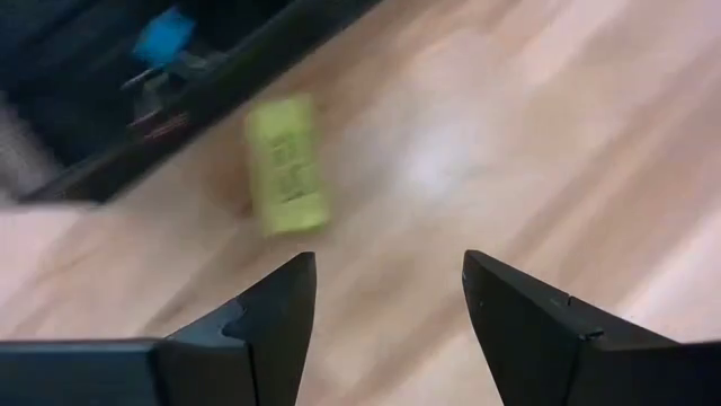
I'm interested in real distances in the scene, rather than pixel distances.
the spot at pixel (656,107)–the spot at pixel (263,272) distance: 17.0 centimeters.
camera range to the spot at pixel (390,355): 14.3 centimeters.
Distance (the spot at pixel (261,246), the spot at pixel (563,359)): 10.6 centimeters.
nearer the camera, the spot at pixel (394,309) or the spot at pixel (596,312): The spot at pixel (596,312).
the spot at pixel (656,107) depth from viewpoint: 14.6 centimeters.
